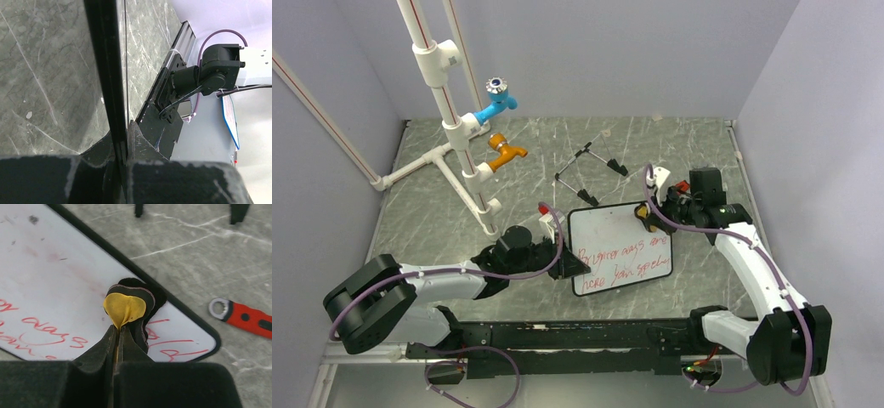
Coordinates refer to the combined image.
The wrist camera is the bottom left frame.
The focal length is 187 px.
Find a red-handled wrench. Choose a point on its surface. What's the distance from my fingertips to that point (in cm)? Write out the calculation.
Where the fingertips would meet: at (119, 329), depth ≈ 14.9 cm
Red-handled wrench: at (257, 322), depth ≈ 27.6 cm
Forward = object depth - fingertip depth = 27.6 - 14.9 = 12.7 cm
Right of the fingertips ≈ 20.1 cm
Down from the fingertips ≈ 0.5 cm
Straight-line distance = sqrt(forward^2 + right^2 + down^2) = sqrt(12.7^2 + 20.1^2 + 0.5^2) = 23.8 cm
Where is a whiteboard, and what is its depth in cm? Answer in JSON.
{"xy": [27, 268], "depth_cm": 16.0}
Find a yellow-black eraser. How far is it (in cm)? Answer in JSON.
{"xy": [126, 307], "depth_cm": 13.0}
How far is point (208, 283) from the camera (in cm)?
29.2
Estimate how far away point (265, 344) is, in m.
0.291
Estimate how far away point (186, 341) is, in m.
0.182
